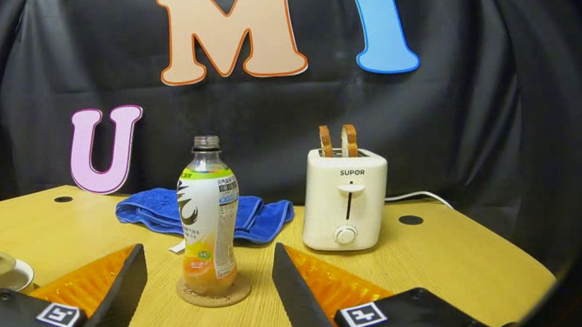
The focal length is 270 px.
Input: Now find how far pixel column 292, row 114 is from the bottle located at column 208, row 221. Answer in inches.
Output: 18.5 in
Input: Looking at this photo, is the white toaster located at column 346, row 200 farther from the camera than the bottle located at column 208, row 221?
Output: yep
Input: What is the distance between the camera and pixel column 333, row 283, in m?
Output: 0.115 m
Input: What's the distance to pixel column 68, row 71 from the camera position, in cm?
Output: 64.6 cm
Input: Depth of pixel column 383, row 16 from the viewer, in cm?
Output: 62.3 cm
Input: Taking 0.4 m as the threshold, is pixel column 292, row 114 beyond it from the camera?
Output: yep
